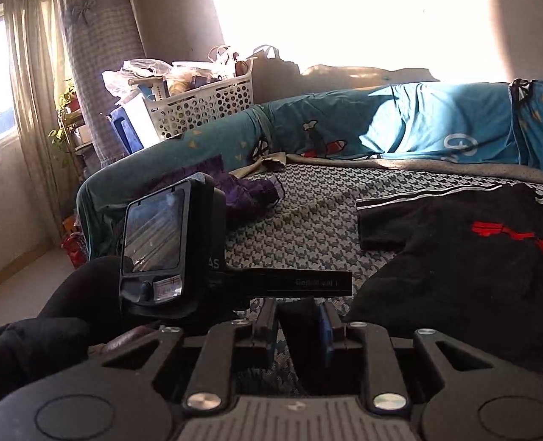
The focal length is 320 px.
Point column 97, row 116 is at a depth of 130.1 centimetres.
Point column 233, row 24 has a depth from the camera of 97.2 centimetres.
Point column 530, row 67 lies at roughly 42.4 centimetres from the camera.
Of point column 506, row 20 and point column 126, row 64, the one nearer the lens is point column 506, row 20.
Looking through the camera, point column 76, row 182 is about 213.8 centimetres away.
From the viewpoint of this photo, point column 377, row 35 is 66.0 centimetres away.
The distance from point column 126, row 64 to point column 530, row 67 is 97.0 centimetres.
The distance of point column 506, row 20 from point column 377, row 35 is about 33.0 centimetres.
